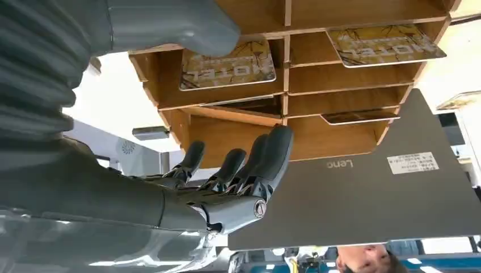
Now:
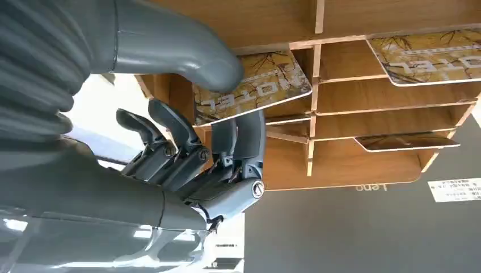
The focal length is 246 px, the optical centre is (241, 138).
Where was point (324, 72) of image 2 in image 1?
[293, 58]
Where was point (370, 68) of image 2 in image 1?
[329, 55]
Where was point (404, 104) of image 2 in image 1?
[359, 85]
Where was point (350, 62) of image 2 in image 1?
[314, 50]
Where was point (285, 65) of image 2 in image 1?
[260, 54]
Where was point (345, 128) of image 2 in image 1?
[312, 107]
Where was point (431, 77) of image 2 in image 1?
[372, 61]
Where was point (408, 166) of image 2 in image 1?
[366, 140]
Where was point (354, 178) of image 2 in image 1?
[323, 152]
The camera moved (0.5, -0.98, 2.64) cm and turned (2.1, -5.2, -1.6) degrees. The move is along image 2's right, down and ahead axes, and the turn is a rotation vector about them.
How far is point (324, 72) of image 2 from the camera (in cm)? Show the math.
In image 1: (293, 58)
Lens distortion: small
Without the rotation = (293, 58) rotated by (-2.1, 5.2, 1.6) degrees = (318, 68)
Disparity in x = 318 - 324 = -6 px, too small to triangulate
Estimated depth ~ 14.7 cm
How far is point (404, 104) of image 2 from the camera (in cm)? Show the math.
In image 1: (359, 85)
Lens distortion: small
Without the rotation = (359, 85) rotated by (-2.1, 5.2, 1.6) degrees = (388, 96)
Disparity in x = 388 - 404 = -16 px
Pixels from centre = 388 - 241 = 147 px
Depth = (focal length * move right - pixels from centre * move ahead) / disparity = (246 * 0.5 - 147 * 2.64) / (-16) = (123 - 388.08) / (-16) = -265.08 / (-16) = 16.6 cm
